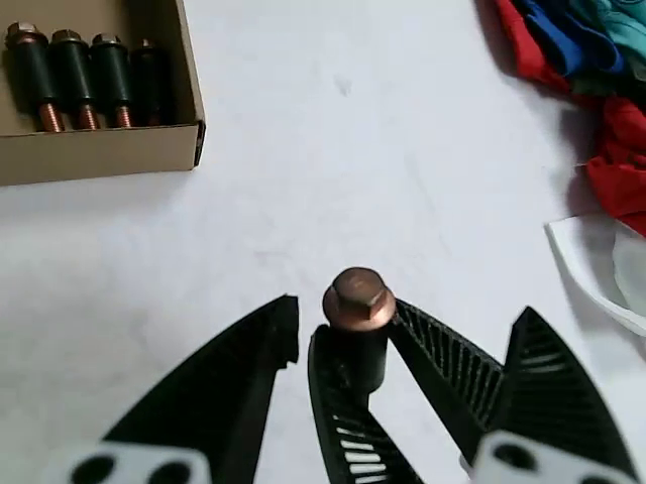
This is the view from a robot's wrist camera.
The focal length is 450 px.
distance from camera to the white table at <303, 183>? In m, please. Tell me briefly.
Roughly 0.304 m.
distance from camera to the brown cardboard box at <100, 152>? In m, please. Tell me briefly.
Roughly 0.243 m.
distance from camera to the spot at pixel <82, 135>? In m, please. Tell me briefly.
Roughly 0.226 m.
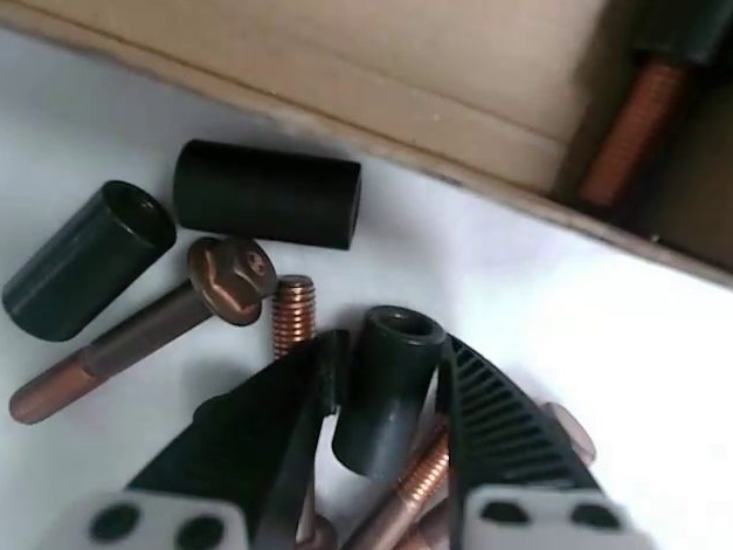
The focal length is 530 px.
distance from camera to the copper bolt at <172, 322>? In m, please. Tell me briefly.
Roughly 0.117 m.
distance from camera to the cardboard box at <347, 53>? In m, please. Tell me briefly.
Roughly 0.105 m.
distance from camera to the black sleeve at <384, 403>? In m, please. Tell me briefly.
Roughly 0.115 m.
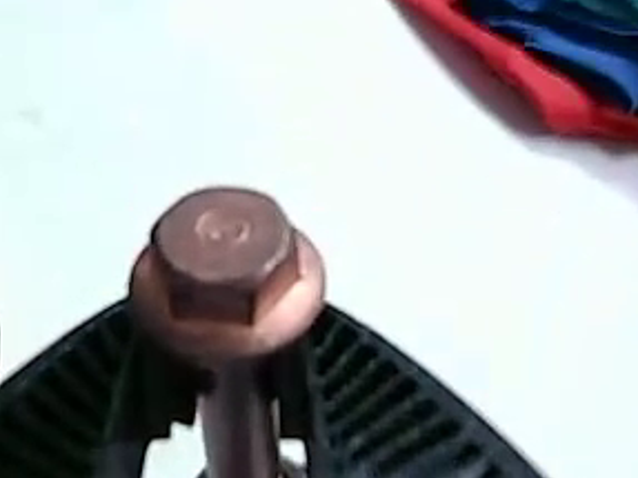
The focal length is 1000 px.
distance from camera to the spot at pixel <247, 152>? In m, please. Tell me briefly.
Roughly 0.424 m.
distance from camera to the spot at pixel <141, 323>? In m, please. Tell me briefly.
Roughly 0.118 m.
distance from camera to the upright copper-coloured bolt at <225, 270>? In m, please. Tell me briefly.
Roughly 0.114 m.
